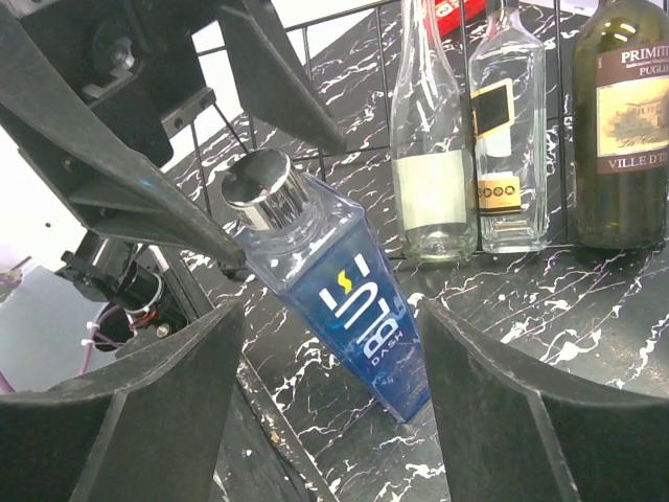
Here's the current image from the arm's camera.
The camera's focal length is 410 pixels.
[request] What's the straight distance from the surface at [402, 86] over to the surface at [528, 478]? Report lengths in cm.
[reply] 40.3 cm.
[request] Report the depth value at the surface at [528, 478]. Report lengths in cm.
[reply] 6.8 cm.
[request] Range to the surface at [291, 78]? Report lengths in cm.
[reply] 19.9 cm.
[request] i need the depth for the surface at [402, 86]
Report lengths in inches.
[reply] 16.2 in.
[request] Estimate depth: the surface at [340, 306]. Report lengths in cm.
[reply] 22.9 cm.
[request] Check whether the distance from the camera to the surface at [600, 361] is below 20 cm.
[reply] No.
